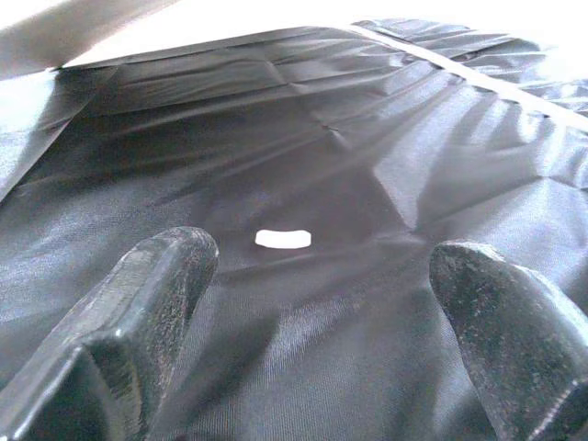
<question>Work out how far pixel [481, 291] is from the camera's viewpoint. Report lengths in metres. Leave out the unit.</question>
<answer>0.077</answer>
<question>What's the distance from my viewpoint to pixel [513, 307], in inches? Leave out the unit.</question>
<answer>2.7</answer>
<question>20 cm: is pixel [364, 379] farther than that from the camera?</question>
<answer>no</answer>
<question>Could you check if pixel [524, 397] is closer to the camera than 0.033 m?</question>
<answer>no</answer>
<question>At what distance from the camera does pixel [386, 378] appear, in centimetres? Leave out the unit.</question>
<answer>9.9</answer>
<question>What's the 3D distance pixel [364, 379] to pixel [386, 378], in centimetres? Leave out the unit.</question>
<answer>0.6</answer>
